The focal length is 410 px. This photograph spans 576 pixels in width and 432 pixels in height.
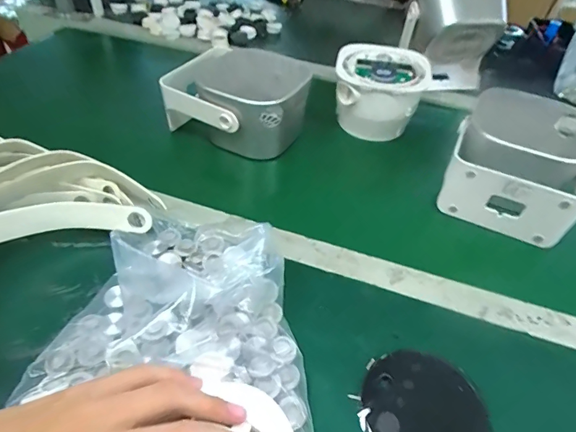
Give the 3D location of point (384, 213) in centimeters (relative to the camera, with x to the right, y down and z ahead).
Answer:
(17.6, -0.4, 74.7)

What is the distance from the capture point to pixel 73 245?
0.46 meters

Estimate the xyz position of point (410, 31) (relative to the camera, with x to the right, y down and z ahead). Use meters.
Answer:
(0.212, -0.318, 0.706)

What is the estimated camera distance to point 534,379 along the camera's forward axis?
0.37m

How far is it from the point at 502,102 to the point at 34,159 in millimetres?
586

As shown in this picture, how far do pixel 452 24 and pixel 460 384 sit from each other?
20.63 inches

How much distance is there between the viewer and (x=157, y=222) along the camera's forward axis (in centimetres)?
46.1

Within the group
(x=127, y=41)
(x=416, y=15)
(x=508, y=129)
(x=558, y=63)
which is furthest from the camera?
(x=127, y=41)

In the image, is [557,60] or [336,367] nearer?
[336,367]

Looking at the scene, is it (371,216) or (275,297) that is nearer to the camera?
(275,297)

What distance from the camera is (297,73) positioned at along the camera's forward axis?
0.60 m

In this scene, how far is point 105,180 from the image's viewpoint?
488 millimetres

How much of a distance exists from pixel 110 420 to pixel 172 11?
0.90 m

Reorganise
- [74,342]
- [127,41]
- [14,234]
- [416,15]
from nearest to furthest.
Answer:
[74,342]
[14,234]
[416,15]
[127,41]

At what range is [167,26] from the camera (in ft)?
2.95

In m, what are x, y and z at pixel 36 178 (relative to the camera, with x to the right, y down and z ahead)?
(-0.282, -0.043, 0.458)

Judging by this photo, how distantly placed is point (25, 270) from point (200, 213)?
0.19 m

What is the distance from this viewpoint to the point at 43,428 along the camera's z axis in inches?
7.99

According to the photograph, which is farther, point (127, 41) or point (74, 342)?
point (127, 41)

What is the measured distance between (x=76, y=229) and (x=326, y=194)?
0.40 meters

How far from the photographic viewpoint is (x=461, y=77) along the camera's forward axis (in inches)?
31.77

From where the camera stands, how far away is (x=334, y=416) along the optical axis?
33.7 cm

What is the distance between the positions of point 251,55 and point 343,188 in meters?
0.26
